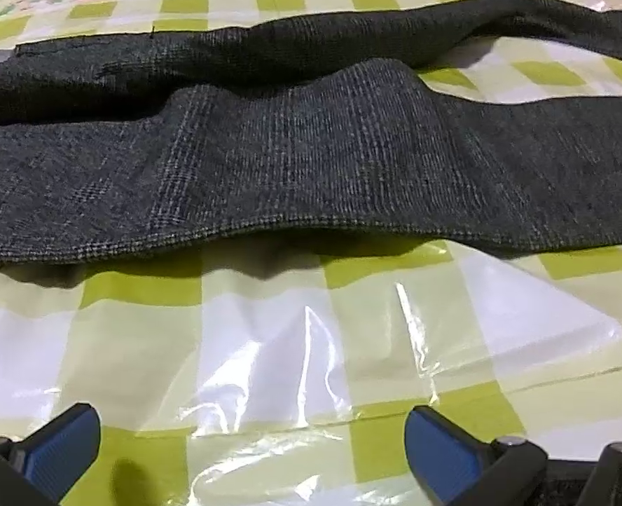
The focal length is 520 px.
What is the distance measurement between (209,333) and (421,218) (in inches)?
4.53

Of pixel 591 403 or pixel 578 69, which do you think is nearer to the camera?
pixel 591 403

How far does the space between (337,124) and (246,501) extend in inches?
9.19

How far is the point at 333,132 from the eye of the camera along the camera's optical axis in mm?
313

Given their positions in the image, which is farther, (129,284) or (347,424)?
(129,284)

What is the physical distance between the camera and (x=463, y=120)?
33.4cm

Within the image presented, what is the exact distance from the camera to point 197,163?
0.919 ft

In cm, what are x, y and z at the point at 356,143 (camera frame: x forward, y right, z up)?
(29.3, 2.6, 6.2)

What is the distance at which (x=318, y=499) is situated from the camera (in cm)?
15.1

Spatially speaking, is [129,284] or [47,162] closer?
[129,284]

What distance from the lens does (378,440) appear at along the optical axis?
0.167 m

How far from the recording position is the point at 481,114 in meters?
0.353

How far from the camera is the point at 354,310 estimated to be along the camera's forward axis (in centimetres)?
20.9

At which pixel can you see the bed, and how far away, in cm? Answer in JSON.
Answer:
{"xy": [260, 350], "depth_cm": 19.5}

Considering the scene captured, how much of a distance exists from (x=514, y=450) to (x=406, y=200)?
0.614ft

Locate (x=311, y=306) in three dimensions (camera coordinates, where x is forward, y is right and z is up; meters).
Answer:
(0.211, 0.000, -0.022)

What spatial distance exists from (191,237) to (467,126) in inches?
8.12

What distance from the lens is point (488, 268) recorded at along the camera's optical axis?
21.2cm
